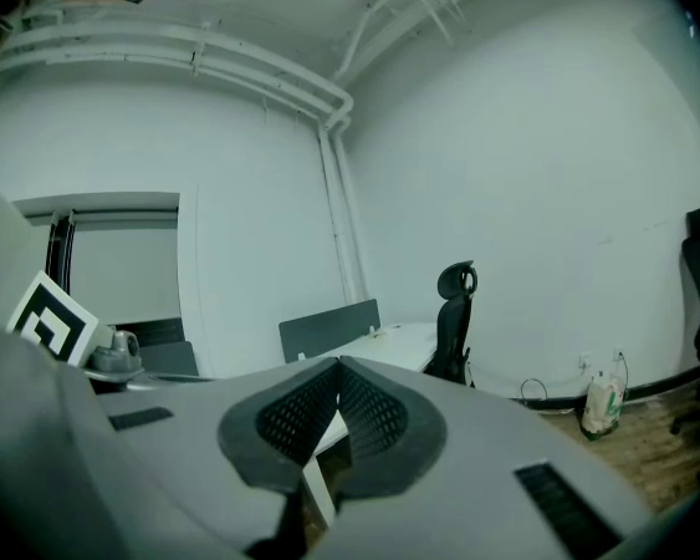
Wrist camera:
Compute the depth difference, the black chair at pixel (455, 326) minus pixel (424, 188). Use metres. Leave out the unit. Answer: -0.42
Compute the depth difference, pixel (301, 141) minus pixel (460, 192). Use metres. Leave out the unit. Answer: 0.28
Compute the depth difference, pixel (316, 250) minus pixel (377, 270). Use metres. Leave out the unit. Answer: -0.29
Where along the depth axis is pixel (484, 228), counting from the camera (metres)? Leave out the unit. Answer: 1.07
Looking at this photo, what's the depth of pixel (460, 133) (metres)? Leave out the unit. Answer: 1.03
